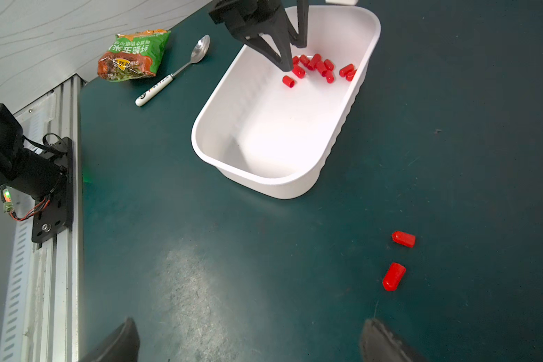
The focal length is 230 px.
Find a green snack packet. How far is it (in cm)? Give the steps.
Position in the image: (132, 58)
Opposite edges: (98, 60), (163, 51)
Span in pixels = sqrt((163 - 98)^2 + (60 - 51)^2) = 66 px
Physical span: about 12.7 cm
Distance = focal length * physical span / span in pixels = 230 * 12.7 / 66 = 44.3 cm
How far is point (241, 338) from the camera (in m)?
0.246
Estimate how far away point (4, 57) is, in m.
0.512
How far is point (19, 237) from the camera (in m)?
0.409
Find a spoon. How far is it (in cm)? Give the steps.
Position in the image: (199, 51)
Opposite edges: (140, 106), (209, 40)
Span in pixels = sqrt((209 - 140)^2 + (106 - 40)^2) = 95 px
Physical span: about 18.3 cm
Distance = focal length * physical span / span in pixels = 230 * 18.3 / 95 = 44.3 cm
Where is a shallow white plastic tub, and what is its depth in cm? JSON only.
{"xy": [266, 128], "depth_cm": 35.0}
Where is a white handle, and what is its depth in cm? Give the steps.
Position in the image: (148, 94)
Opposite edges: (136, 104), (172, 76)
Span in pixels = sqrt((172 - 136)^2 + (104 - 76)^2) = 46 px
Physical span: about 8.9 cm
Distance = focal length * physical span / span in pixels = 230 * 8.9 / 46 = 44.5 cm
